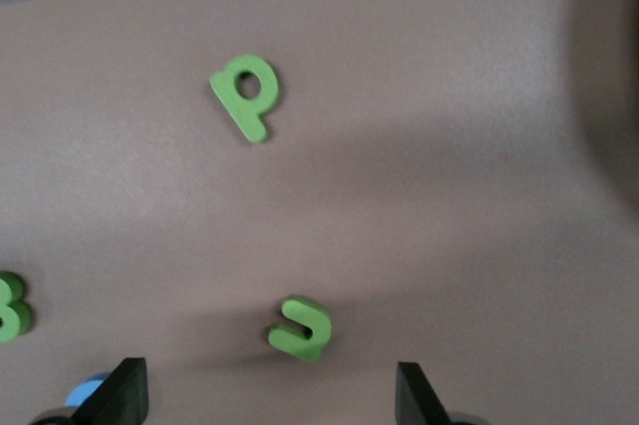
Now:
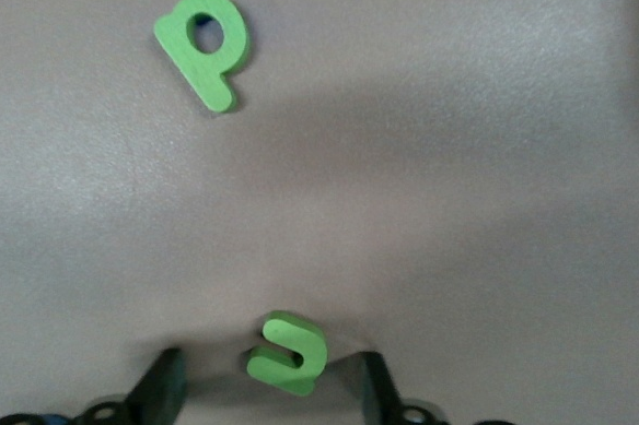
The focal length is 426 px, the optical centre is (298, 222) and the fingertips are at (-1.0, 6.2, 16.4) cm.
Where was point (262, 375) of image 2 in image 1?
[280, 344]
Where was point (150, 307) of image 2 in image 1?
[193, 289]
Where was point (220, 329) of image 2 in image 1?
[247, 307]
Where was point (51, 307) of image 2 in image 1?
[118, 287]
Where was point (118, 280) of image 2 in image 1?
[171, 267]
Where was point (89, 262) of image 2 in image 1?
[149, 253]
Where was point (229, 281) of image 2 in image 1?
[257, 270]
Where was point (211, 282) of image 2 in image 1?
[243, 271]
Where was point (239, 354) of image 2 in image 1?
[261, 327]
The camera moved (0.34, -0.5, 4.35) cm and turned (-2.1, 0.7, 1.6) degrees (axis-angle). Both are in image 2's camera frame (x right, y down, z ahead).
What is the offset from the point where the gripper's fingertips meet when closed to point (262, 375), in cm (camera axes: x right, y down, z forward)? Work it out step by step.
Same point in image 1: (280, 344)
Lens distortion: small
Corrected for the turn = (280, 344) rotated by (2.1, -0.7, -1.6) degrees = (278, 328)
Shift in y = 328 - 375 = -47 px
Pixels from centre = 328 - 222 = 106 px
Depth = (focal length * move down - pixels from centre * move ahead) / shift = (426 * (-0.5) - 106 * 4.35) / (-47) = (-213 - 461.1) / (-47) = -674.1 / (-47) = 14.3 cm
Right of the camera = (x - centre x) * depth / focal length = (262 - 298) * 14.3 / 426 = -1.2 cm
Down from the camera = (y - centre y) * depth / focal length = (375 - 222) * 14.3 / 426 = 5.1 cm
From the fingertips = (right, down, depth) - fingertips = (-1.2, 5.1, 14.3) - (-1.0, 6.2, 16.4) = (-0.2, -1.1, -2.1) cm
Between the fingers? maybe
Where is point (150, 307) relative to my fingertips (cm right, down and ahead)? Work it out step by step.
Same point in image 1: (193, 289)
Lens distortion: small
Corrected for the turn = (193, 289) rotated by (2.1, -0.7, -1.6) degrees = (190, 276)
Shift in x = 190 - 150 = 40 px
Pixels from centre = 190 - 298 = -108 px
Depth = (focal length * move right - pixels from centre * move ahead) / shift = (426 * 0.34 - (-108) * 4.35) / 40 = (144.84 - (-469.8)) / 40 = 614.64 / 40 = 15.4 cm
Right of the camera = (x - centre x) * depth / focal length = (150 - 298) * 15.4 / 426 = -5.4 cm
Down from the camera = (y - centre y) * depth / focal length = (307 - 222) * 15.4 / 426 = 3.1 cm
From the fingertips = (right, down, depth) - fingertips = (-5.4, 3.1, 15.4) - (-1.0, 6.2, 16.4) = (-4.4, -3.1, -1.0) cm
Between the fingers? no
